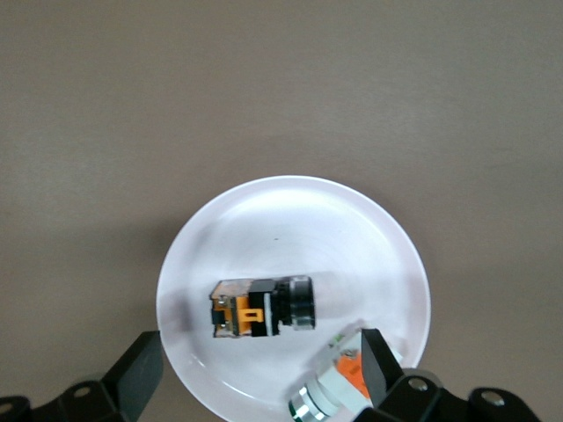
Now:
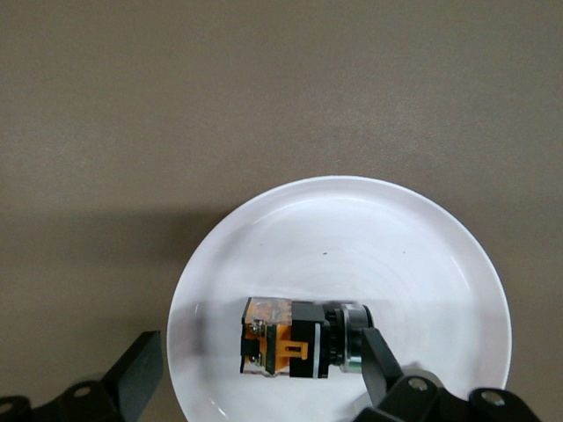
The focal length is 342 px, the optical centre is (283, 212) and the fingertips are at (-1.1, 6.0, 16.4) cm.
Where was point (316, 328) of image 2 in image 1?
[266, 297]
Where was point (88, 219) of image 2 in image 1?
[87, 232]
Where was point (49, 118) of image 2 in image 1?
[47, 155]
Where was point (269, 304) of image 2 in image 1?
[235, 284]
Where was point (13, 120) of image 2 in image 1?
[19, 161]
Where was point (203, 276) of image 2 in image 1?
[181, 268]
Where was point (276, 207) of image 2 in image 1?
[232, 205]
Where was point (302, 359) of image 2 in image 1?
[258, 321]
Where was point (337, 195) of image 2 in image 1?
[279, 191]
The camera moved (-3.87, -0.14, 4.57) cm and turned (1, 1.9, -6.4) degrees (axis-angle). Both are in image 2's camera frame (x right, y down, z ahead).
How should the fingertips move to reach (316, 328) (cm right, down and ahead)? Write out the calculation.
In image 1: (266, 297)
Lens distortion: small
With the camera's turn undone = (266, 297) rotated by (-1, -1.9, 6.4) degrees = (245, 301)
Shift in x = 245 - 316 = -71 px
Pixels from centre = 245 - 283 = -38 px
Depth = (focal length · move right - pixels from centre · move ahead) / shift = (342 · (-3.87) - (-38) · 4.57) / (-71) = (-1323.54 - (-173.66)) / (-71) = -1149.88 / (-71) = 16.2 cm
Right of the camera = (x - centre x) · depth / focal length = (316 - 283) · 16.2 / 342 = 1.6 cm
Down from the camera = (y - centre y) · depth / focal length = (328 - 212) · 16.2 / 342 = 5.5 cm
Offset = (right, down, depth) - fingertips = (1.6, 5.5, 16.2) - (-1.1, 6.0, 16.4) = (2.7, -0.5, -0.2) cm
Would closing now pinch that exact spot? maybe
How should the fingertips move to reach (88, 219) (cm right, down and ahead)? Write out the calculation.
In image 1: (87, 232)
Lens distortion: small
With the camera's turn undone = (87, 232) rotated by (-1, -1.9, 6.4) degrees = (70, 215)
Shift in x = 70 - 88 = -18 px
Pixels from centre = 70 - 283 = -213 px
Depth = (focal length · move right - pixels from centre · move ahead) / shift = (342 · (-3.87) - (-213) · 4.57) / (-18) = (-1323.54 - (-973.41)) / (-18) = -350.13 / (-18) = 19.5 cm
Right of the camera = (x - centre x) · depth / focal length = (88 - 283) · 19.5 / 342 = -11.1 cm
Down from the camera = (y - centre y) · depth / focal length = (219 - 212) · 19.5 / 342 = 0.4 cm
Offset = (right, down, depth) - fingertips = (-11.1, 0.4, 19.5) - (-1.1, 6.0, 16.4) = (-10.0, -5.6, 3.1) cm
Would closing now pinch that exact spot? no
